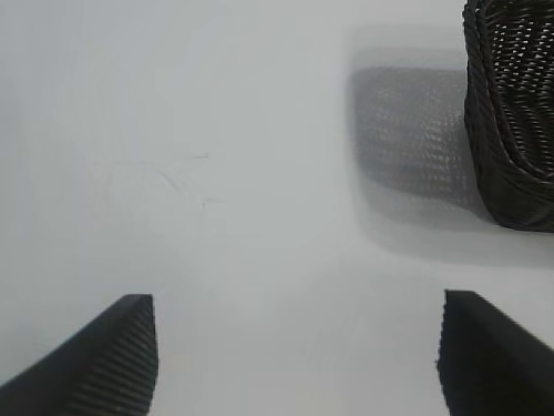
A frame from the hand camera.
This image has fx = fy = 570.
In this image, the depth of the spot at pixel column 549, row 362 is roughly nine centimetres.
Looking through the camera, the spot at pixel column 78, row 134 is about forty-seven centimetres away.
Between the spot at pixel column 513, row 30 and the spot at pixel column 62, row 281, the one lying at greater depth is the spot at pixel column 513, row 30.
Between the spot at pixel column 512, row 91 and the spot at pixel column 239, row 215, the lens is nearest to the spot at pixel column 239, row 215.
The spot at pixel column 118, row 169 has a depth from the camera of forty-five centimetres.
